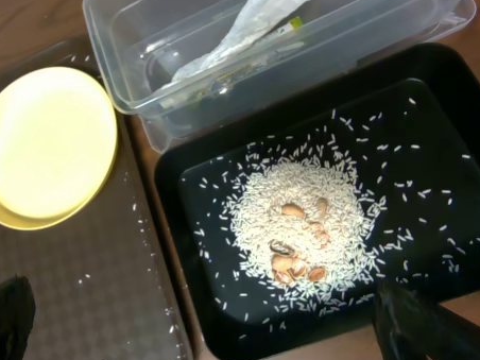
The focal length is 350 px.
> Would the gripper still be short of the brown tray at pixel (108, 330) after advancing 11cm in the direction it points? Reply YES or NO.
YES
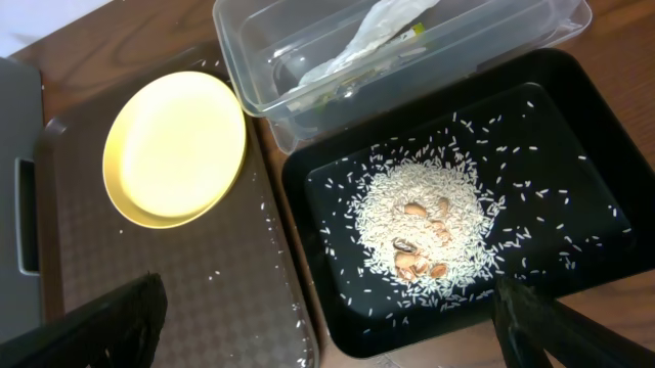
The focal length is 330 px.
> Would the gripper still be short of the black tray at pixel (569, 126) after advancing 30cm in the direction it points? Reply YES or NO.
NO
